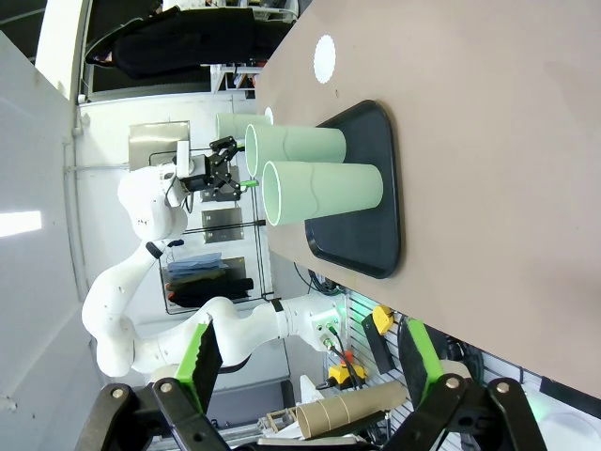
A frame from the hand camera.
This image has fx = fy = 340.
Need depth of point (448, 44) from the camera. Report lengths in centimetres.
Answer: 31.2cm.
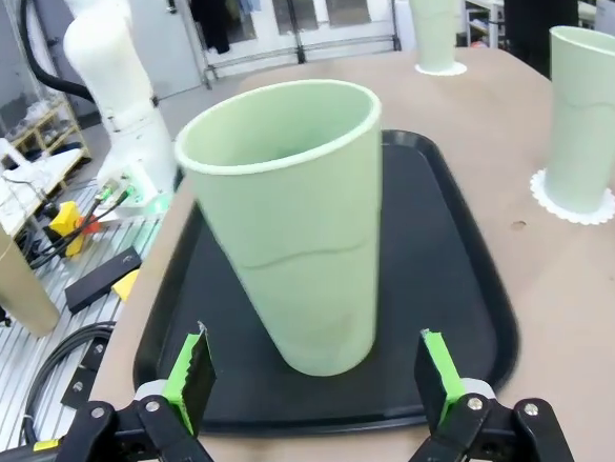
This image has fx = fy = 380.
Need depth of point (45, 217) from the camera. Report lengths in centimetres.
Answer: 62.4cm.
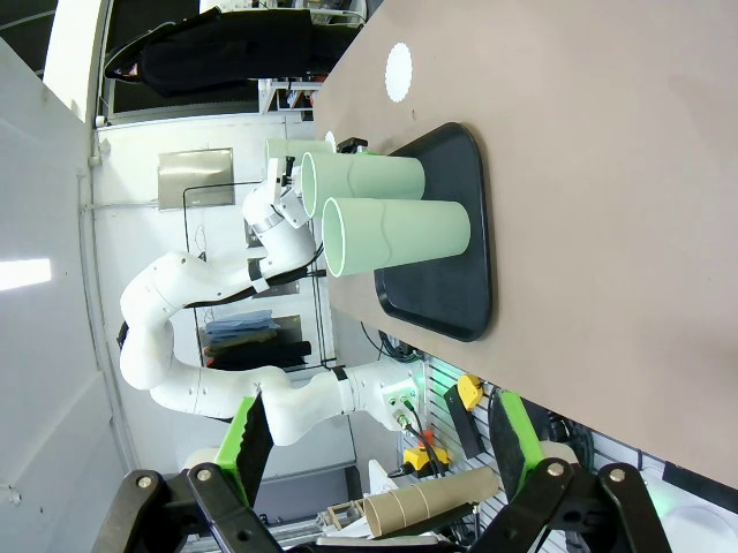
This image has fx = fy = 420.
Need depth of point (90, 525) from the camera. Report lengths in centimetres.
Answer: 239.9cm.
